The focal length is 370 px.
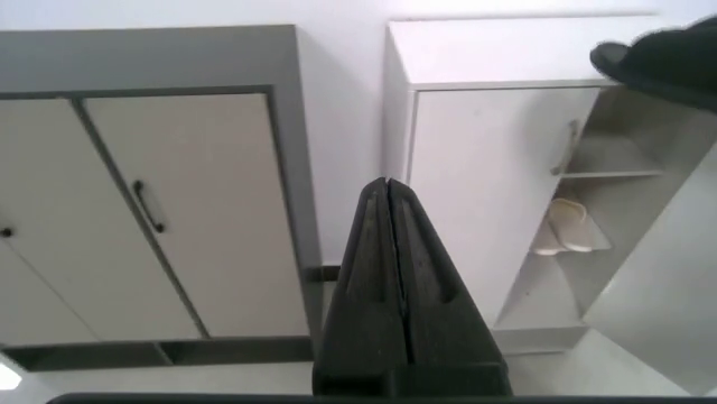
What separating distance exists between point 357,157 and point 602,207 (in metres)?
0.541

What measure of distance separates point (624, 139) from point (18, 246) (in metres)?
1.116

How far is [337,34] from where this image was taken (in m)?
0.668

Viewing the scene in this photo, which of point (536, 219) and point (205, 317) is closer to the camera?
point (536, 219)

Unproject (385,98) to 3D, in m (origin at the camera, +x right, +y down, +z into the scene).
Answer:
(0.058, -0.208, 0.712)

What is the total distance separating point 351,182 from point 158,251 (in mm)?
437

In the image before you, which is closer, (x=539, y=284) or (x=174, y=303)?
(x=174, y=303)

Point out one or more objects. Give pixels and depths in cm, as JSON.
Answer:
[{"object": "white slippers", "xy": [571, 225], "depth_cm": 80.7}]

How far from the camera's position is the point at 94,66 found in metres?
0.511

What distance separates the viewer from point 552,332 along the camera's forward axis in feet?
3.141

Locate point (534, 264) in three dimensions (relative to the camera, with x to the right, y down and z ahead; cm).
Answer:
(47.3, 15.0, 98.3)

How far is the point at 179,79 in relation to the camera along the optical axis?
0.470 m

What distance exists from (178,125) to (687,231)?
807 millimetres

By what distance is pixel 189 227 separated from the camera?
23.89 inches

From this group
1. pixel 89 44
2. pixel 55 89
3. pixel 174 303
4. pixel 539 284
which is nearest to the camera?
pixel 55 89

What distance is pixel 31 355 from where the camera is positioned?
0.921m

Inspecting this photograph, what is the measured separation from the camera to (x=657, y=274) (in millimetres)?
690

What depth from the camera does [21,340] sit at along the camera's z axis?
861 mm
